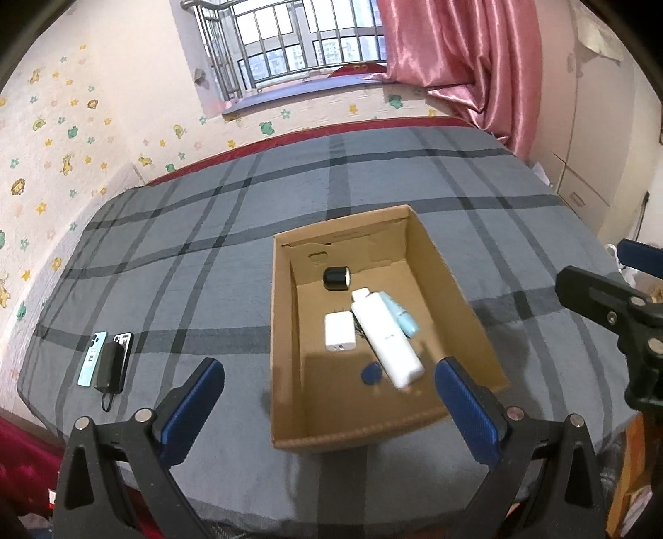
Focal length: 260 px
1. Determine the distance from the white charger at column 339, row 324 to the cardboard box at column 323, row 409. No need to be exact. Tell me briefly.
roughly 5 inches
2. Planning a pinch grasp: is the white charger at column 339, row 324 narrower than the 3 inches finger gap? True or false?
True.
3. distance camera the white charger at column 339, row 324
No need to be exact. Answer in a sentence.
I'd estimate 14 inches.
